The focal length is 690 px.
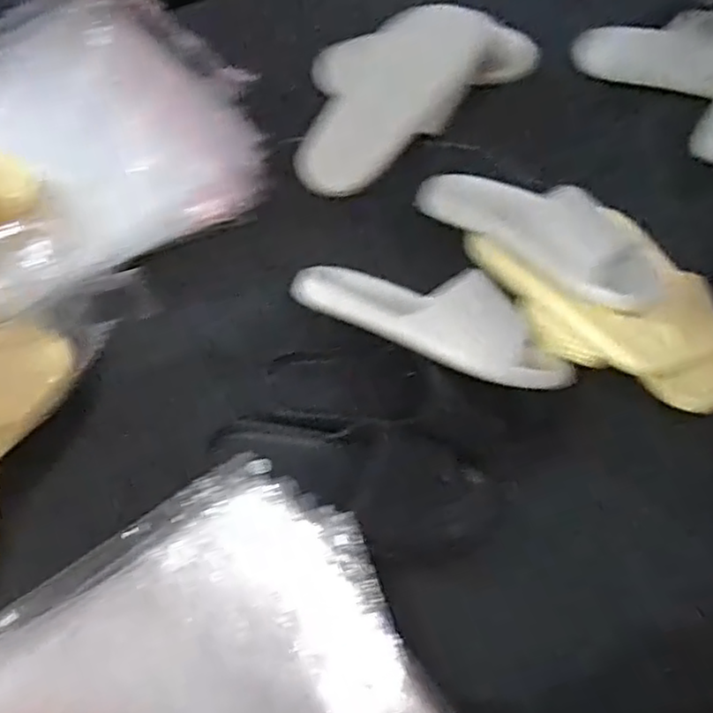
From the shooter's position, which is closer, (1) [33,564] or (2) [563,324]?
(1) [33,564]

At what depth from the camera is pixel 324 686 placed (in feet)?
1.700

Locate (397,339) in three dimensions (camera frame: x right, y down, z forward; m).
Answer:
(0.034, -0.014, 0.650)

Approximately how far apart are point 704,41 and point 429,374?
0.667m

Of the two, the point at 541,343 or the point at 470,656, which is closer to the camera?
the point at 470,656

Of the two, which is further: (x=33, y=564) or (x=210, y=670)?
(x=33, y=564)

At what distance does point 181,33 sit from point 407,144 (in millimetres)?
288

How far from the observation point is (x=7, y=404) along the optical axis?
1.834ft

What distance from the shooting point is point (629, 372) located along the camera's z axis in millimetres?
670

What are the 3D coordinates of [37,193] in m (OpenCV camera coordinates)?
(-0.329, -0.166, 0.693)

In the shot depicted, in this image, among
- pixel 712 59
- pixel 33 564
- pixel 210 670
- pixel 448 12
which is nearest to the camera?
pixel 210 670

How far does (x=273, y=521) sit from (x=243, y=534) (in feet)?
0.088

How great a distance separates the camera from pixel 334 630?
534 millimetres

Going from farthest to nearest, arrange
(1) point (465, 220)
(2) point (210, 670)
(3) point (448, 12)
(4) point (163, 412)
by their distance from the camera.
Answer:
1. (3) point (448, 12)
2. (1) point (465, 220)
3. (4) point (163, 412)
4. (2) point (210, 670)

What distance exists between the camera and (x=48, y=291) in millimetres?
660

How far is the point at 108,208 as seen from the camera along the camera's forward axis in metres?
0.714

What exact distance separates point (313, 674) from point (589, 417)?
13.40 inches

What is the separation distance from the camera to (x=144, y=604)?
510 millimetres

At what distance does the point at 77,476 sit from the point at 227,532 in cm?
18.0

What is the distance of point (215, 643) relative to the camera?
0.514 m

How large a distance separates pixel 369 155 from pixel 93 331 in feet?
1.190

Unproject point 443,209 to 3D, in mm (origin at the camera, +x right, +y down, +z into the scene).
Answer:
(89, -157, 785)

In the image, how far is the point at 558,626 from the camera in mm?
634
